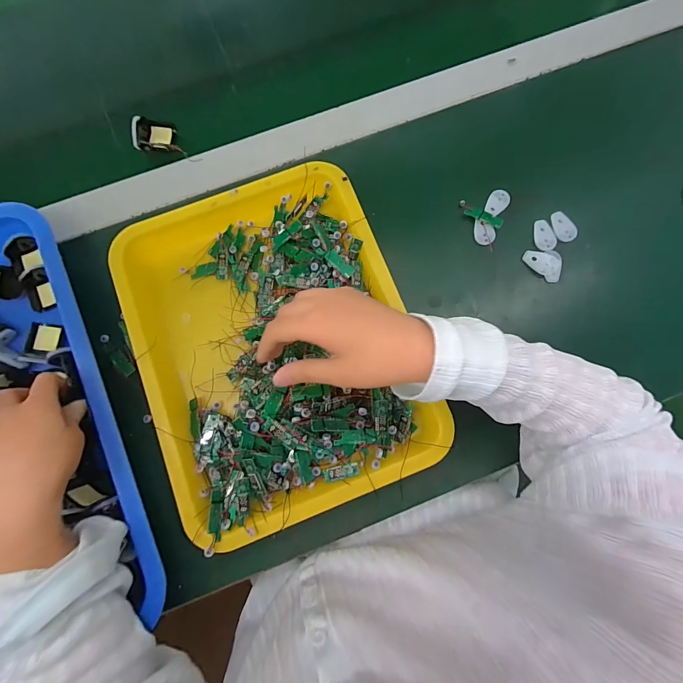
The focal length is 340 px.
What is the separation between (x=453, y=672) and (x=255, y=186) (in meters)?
0.415

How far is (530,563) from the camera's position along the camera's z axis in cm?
23.9

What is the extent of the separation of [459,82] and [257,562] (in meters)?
0.593

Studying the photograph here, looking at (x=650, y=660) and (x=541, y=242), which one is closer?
(x=650, y=660)

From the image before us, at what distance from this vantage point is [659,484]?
0.691 feet

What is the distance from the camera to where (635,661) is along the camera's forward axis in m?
0.160

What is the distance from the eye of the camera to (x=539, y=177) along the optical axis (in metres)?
0.390

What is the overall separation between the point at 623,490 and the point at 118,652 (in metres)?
0.362

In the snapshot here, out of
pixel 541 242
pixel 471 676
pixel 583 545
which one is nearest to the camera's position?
pixel 471 676

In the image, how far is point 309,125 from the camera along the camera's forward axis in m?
0.388

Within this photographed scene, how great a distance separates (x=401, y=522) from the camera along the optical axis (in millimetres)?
366

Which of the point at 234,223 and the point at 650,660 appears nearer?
the point at 650,660

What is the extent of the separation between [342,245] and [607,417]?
27.2 centimetres

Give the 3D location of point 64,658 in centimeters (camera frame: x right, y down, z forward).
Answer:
(-18.2, 20.7, 23.8)

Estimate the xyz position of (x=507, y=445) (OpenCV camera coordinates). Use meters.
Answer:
(0.169, 0.104, 0.351)

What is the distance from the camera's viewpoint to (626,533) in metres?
0.198

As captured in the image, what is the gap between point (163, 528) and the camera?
0.346 m

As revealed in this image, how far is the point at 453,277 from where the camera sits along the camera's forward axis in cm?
37.6

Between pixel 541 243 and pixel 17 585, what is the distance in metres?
0.524

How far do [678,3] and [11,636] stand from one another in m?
0.918

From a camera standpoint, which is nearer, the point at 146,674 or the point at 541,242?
the point at 146,674

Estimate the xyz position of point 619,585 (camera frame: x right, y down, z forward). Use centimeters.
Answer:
(14.6, 12.7, 18.6)

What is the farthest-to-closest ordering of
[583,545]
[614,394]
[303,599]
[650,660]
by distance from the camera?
[303,599] → [614,394] → [583,545] → [650,660]
